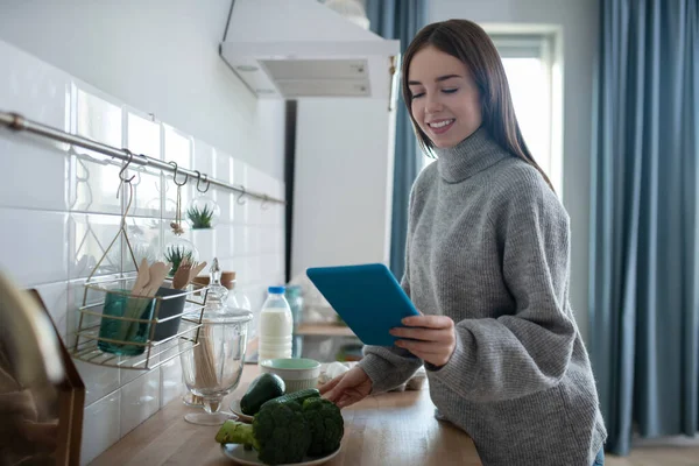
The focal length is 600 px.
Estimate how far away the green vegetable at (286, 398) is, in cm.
96.3
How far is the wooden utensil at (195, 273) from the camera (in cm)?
97.7
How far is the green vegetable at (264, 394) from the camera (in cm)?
106.2
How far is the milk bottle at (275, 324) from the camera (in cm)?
158.4
